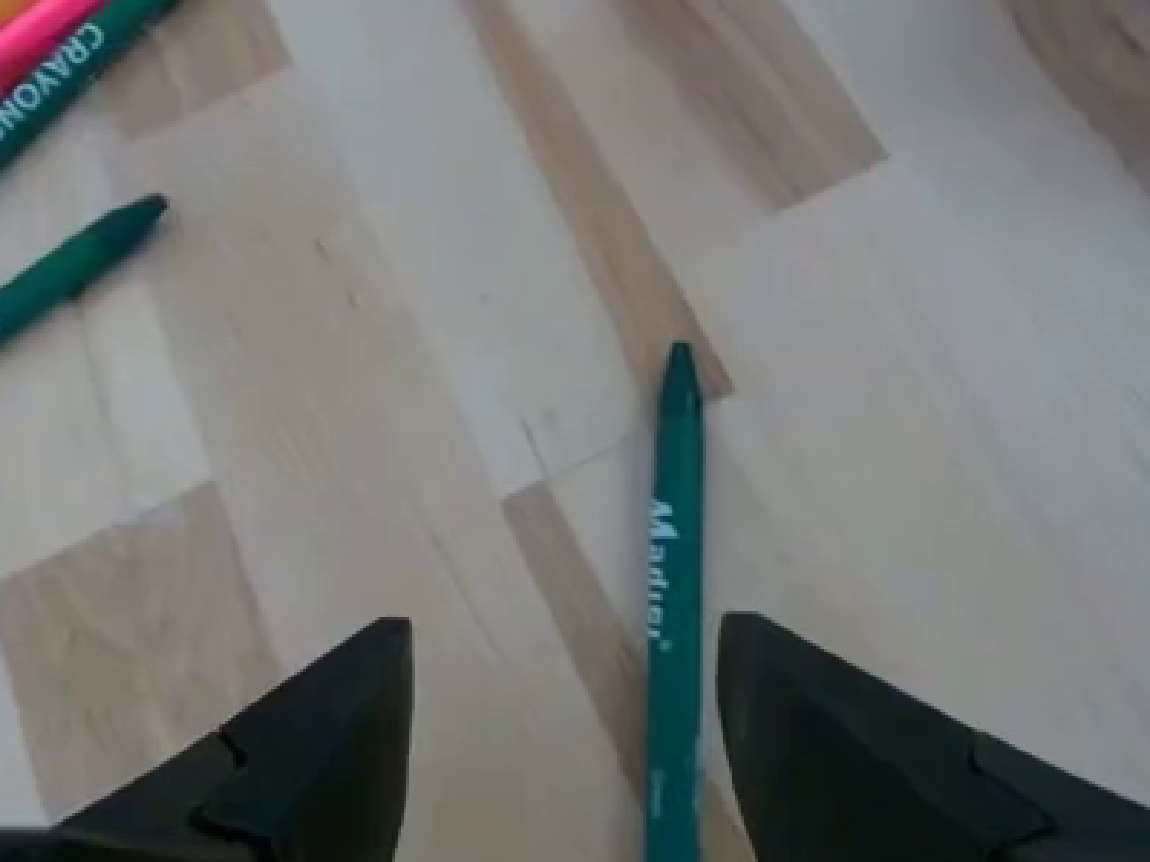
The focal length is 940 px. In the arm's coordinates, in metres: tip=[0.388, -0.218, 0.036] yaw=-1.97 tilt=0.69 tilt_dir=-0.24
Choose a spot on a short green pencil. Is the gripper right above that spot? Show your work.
Short green pencil: pixel (672, 580)
Where the gripper would land: (583, 702)
Offset right in the picture ≈ 0.014 m
Offset up in the picture ≈ 0.018 m
Picture right, in the arm's axes = (cos(yaw), sin(yaw)) = (cos(-1.97), sin(-1.97)) = (-0.389, -0.921)
Picture up, in the arm's axes = (-sin(yaw), cos(yaw)) = (0.921, -0.389)
Move = offset right × picture right + offset up × picture up = 0.014 × (-0.389, -0.921) + 0.018 × (0.921, -0.389) = (0.011, -0.020) m
Target = tip + move = (0.388, -0.218) + (0.011, -0.020) = (0.399, -0.238) m
Distance to move = √(0.011² + (-0.020)²) = 0.023 m
Lined up (within 0.02 m)? 0.023 ≥ 0.02, so no
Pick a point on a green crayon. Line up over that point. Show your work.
Green crayon: pixel (96, 249)
Where the gripper would land: (583, 702)
Offset right in the picture ≈ -0.088 m
Offset up in the picture ≈ 0.085 m
Picture right, in the arm's axes = (cos(yaw), sin(yaw)) = (cos(-1.97), sin(-1.97)) = (-0.389, -0.921)
Picture up, in the arm's axes = (-sin(yaw), cos(yaw)) = (0.921, -0.389)
Move = offset right × picture right + offset up × picture up = -0.088 × (-0.389, -0.921) + 0.085 × (0.921, -0.389) = (0.113, 0.048) m
Target = tip + move = (0.388, -0.218) + (0.113, 0.048) = (0.501, -0.170) m
Distance to move = √(0.113² + 0.048²) = 0.123 m
Lined up before moving (within 0.02 m)? 0.123 ≥ 0.02, so no
